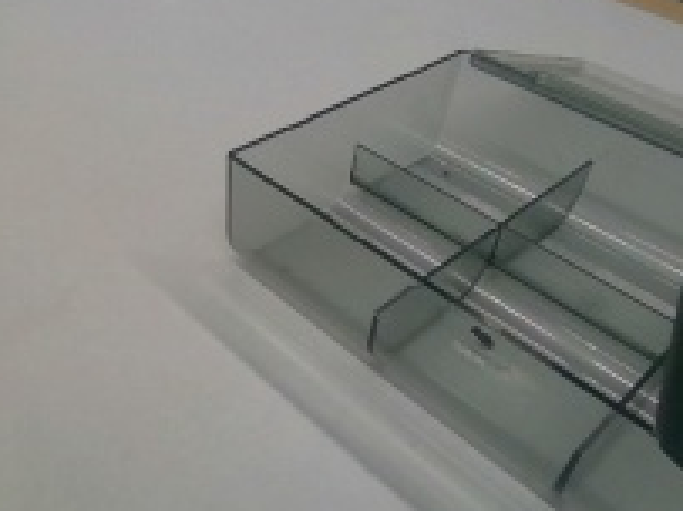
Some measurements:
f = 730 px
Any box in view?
Yes
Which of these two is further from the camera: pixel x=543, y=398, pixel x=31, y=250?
pixel x=31, y=250
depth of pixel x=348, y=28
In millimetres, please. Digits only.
402
